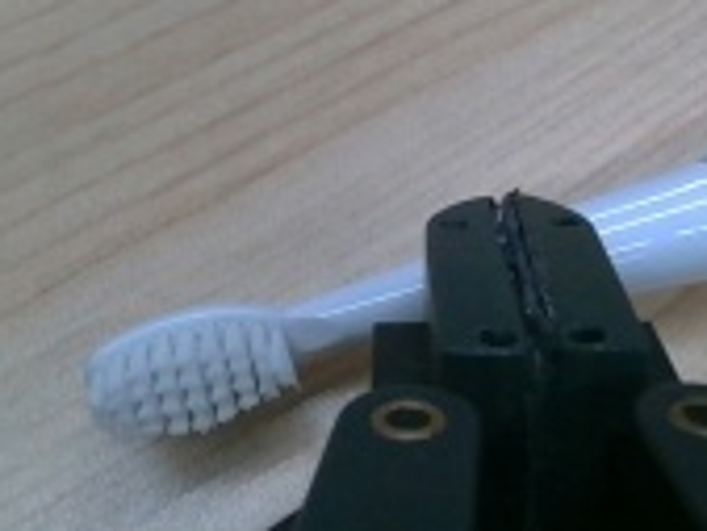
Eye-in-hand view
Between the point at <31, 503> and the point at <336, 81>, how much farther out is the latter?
approximately 2.2 centimeters
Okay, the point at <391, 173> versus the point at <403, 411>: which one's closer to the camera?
the point at <403, 411>
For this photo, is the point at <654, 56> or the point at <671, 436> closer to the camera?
the point at <671, 436>
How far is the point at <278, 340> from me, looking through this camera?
approximately 11.6 centimeters
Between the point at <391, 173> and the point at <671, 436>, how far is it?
approximately 7.3 centimeters
